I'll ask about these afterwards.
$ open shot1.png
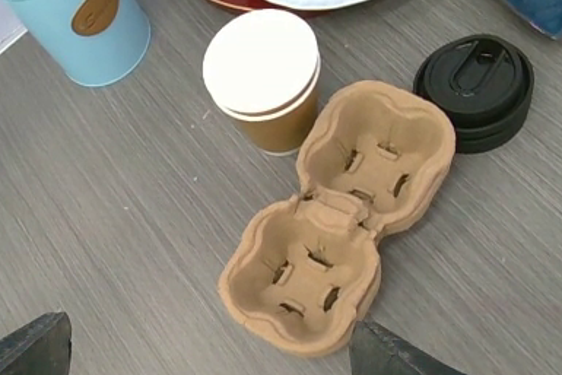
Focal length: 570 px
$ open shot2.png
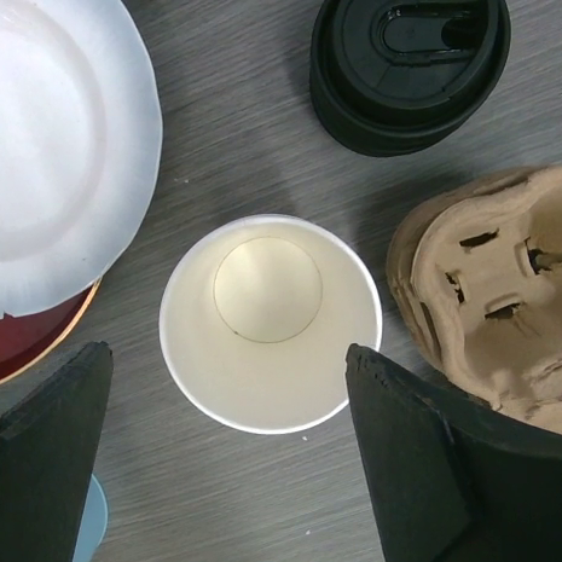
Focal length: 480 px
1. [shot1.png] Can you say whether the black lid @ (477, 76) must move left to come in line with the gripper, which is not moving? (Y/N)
Y
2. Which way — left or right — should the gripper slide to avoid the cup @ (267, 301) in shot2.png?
left
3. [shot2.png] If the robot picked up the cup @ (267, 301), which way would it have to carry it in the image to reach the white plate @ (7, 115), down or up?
up
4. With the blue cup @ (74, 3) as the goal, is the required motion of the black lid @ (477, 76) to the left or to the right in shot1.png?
left
